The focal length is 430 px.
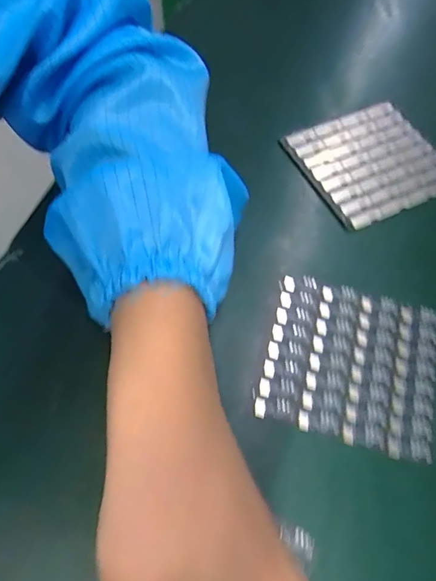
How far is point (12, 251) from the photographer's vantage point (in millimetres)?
275

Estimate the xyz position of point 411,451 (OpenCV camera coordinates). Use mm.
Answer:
(105, 87, 231)

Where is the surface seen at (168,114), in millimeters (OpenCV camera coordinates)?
(-26, -90, 227)

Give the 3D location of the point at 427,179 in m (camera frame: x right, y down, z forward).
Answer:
(0.150, -0.078, 0.322)

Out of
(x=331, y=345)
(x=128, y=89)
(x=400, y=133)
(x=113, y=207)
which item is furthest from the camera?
(x=400, y=133)

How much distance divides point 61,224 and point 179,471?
4.86 inches

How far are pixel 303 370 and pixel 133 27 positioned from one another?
215mm

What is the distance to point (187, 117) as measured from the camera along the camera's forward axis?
0.772 feet

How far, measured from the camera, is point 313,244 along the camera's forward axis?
31.1cm

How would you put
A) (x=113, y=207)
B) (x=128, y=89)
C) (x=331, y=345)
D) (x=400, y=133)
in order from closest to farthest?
1. (x=113, y=207)
2. (x=128, y=89)
3. (x=331, y=345)
4. (x=400, y=133)

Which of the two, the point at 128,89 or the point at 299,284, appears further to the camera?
the point at 299,284

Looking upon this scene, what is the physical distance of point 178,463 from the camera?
0.148 metres

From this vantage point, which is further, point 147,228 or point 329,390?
point 329,390

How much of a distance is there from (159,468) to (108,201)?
4.33 inches

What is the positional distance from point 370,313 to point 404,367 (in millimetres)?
38

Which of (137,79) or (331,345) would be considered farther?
(331,345)

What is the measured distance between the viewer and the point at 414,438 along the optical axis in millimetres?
235

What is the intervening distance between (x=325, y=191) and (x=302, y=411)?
16.3 centimetres

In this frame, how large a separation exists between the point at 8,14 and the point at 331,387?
261mm

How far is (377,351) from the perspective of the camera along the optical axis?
26.1 cm

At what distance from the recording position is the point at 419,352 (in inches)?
10.29

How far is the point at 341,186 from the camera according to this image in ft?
1.049

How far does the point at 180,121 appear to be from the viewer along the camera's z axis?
0.229 m
